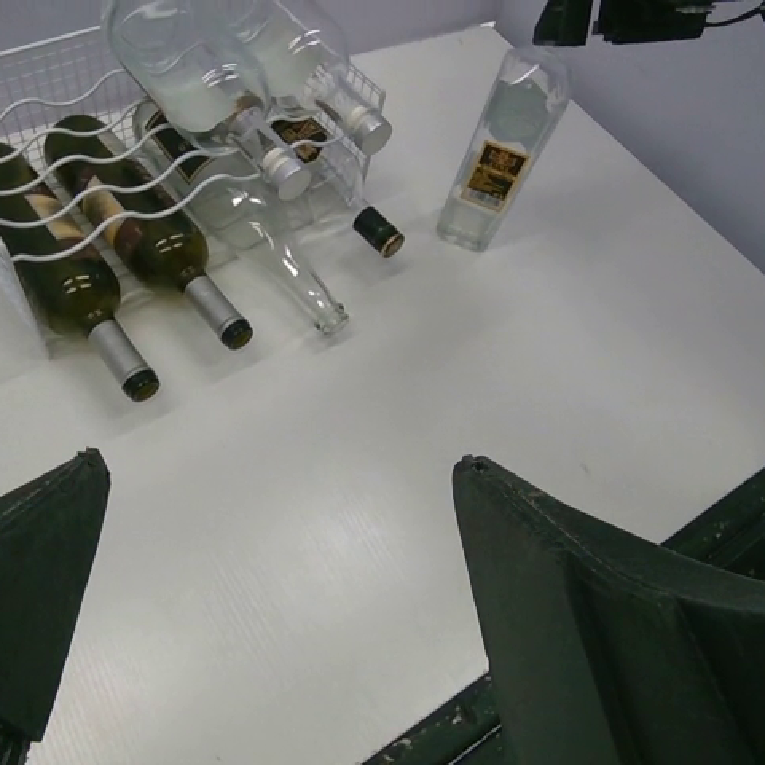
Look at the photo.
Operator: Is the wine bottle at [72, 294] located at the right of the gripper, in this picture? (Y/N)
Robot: N
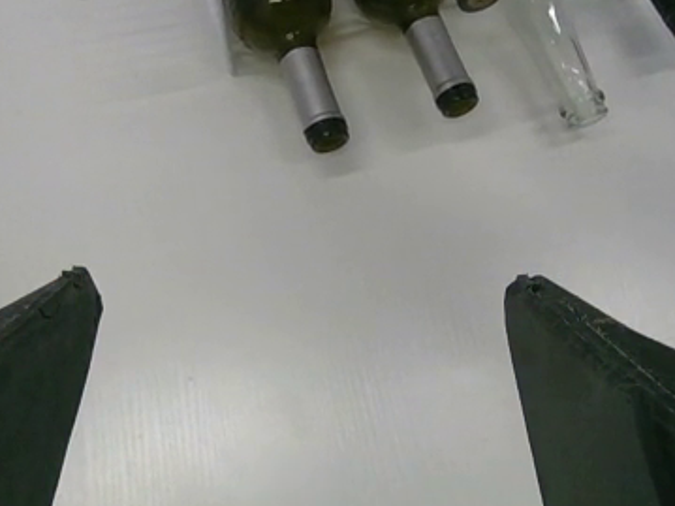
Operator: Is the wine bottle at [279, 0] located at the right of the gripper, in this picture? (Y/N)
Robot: N
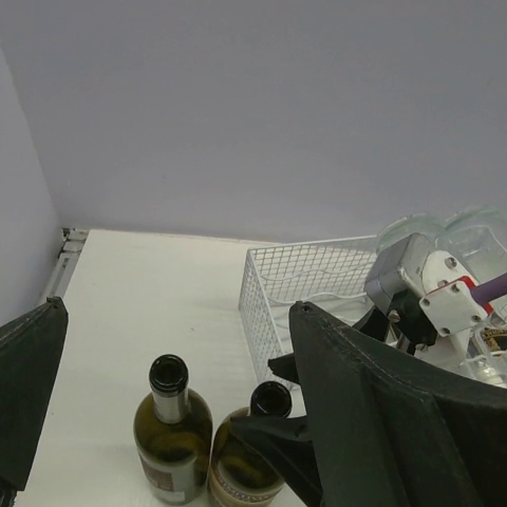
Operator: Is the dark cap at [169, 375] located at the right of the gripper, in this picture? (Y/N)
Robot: N
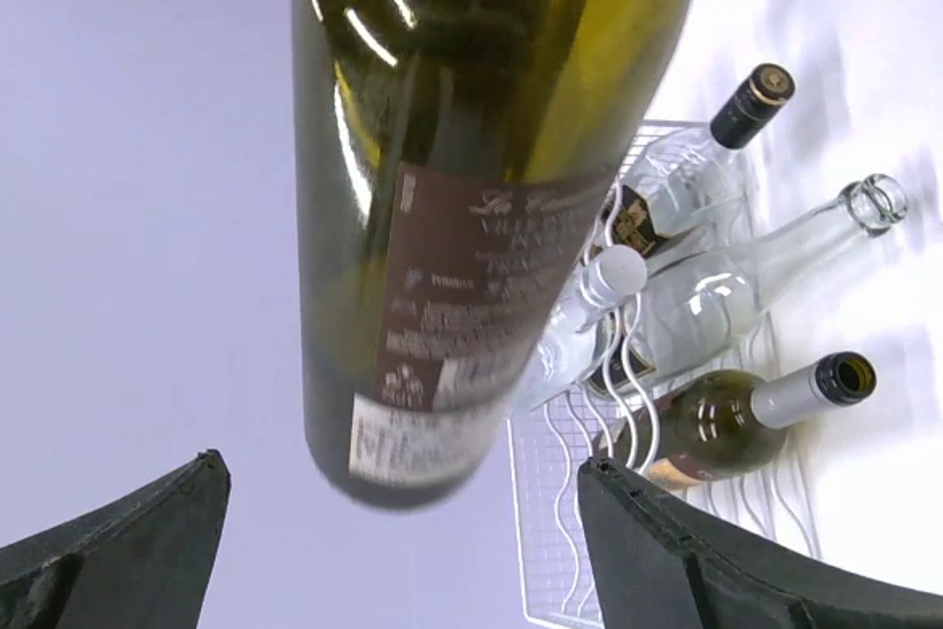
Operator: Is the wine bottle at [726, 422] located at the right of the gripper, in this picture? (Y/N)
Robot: Y
